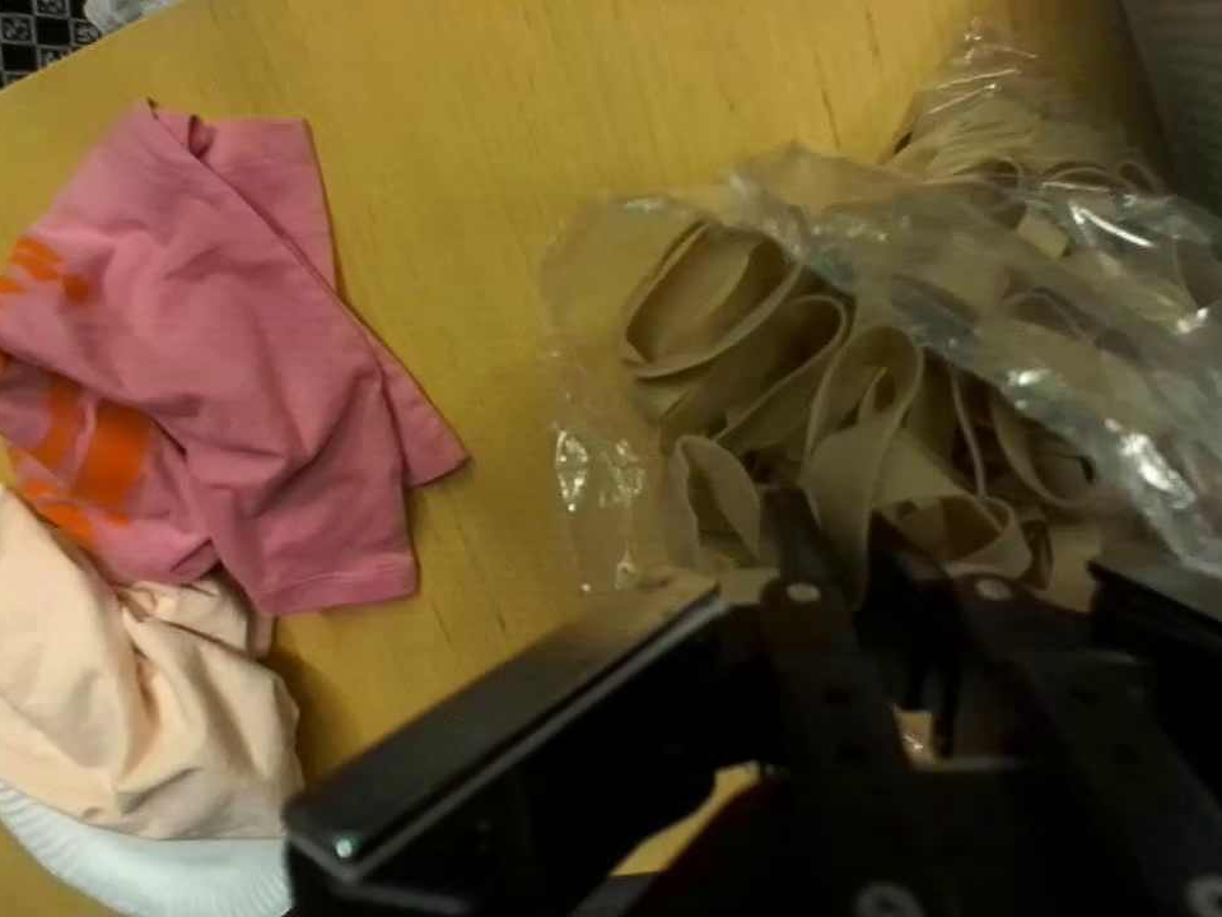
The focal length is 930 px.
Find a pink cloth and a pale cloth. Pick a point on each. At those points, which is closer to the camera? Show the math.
Pink cloth: pixel (224, 431), depth ≈ 36.7 cm
Pale cloth: pixel (116, 704), depth ≈ 41.3 cm
Compare the depths: 36.7 < 41.3
Closer: pink cloth
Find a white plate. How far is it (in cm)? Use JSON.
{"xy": [150, 876], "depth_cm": 56.1}
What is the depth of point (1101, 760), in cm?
8.2
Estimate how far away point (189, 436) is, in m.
0.374
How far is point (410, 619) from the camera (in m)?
0.454
